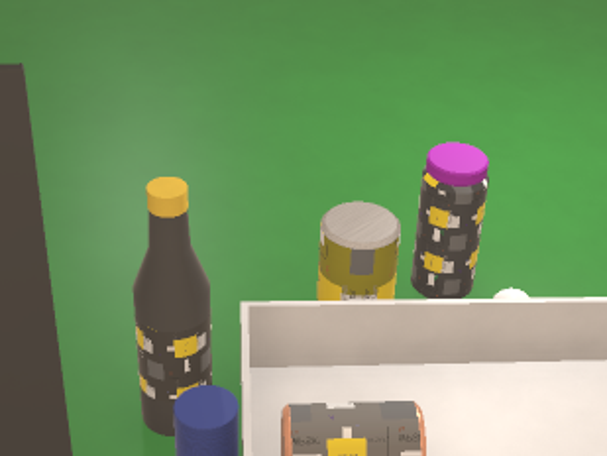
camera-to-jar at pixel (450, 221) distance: 42.1 in
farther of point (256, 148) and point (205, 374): Point (256, 148)
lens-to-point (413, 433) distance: 34.6 in
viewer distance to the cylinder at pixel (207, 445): 34.3 in
